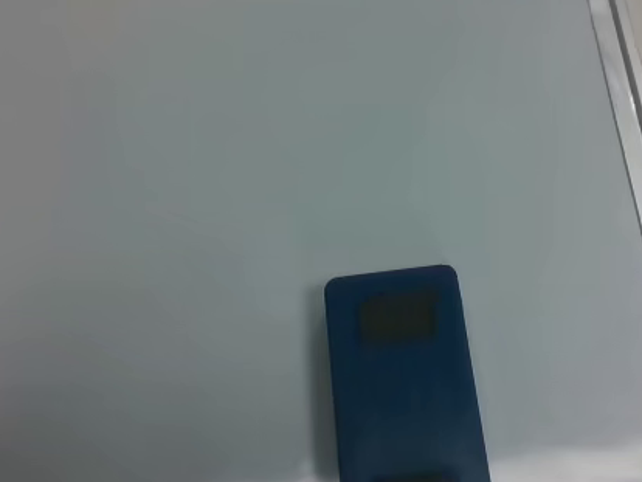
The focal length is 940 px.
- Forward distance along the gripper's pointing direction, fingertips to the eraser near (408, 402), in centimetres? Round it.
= 19
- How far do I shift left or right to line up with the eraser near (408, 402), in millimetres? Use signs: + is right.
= 27
